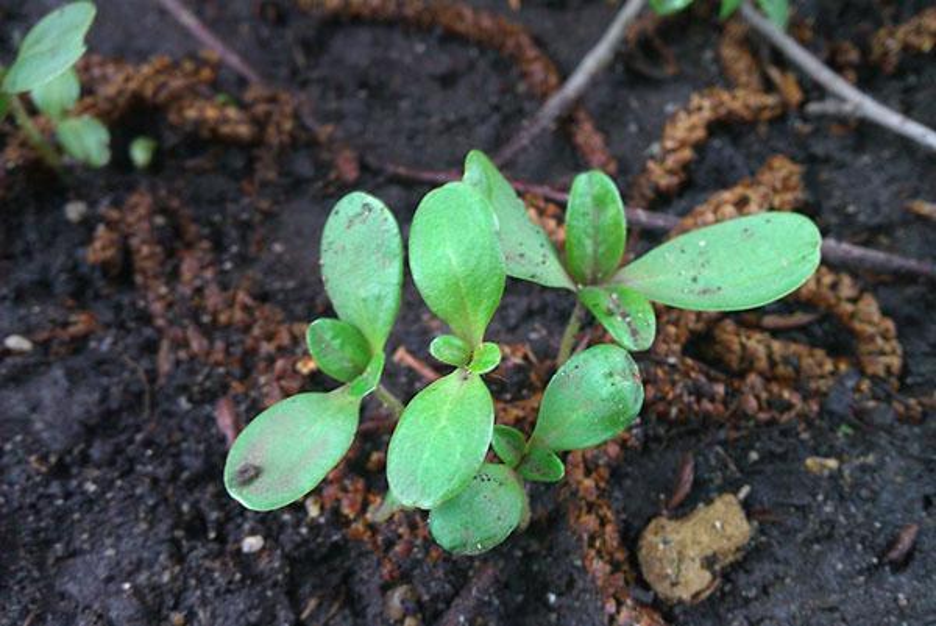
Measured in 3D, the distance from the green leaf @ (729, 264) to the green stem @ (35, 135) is 4.9 inches.
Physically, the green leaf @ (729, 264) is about 1.2 inches in length.
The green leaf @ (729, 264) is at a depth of 7.8 inches.
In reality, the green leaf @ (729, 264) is 0.5 inches wide.
